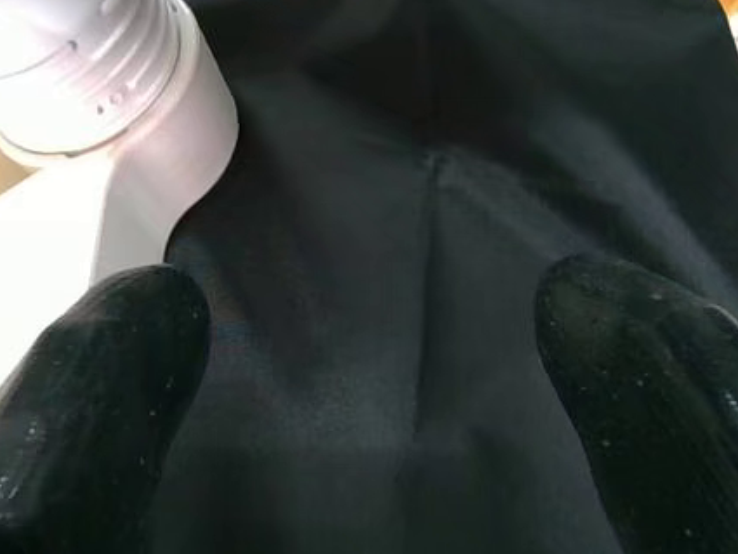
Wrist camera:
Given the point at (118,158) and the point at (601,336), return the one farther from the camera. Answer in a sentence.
In this photo, of the point at (118,158) and the point at (601,336), the more distant one is the point at (118,158).
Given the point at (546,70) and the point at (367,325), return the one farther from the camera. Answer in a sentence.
In this photo, of the point at (546,70) and the point at (367,325), the more distant one is the point at (546,70).
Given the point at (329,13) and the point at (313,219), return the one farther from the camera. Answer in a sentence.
In this photo, of the point at (329,13) and the point at (313,219), the more distant one is the point at (329,13).
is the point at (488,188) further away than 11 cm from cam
Yes
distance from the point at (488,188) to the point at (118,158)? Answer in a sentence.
From the point at (488,188) to the point at (118,158) it is 8 cm.
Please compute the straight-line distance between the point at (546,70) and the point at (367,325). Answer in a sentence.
The estimated distance from the point at (367,325) to the point at (546,70) is 8 cm.
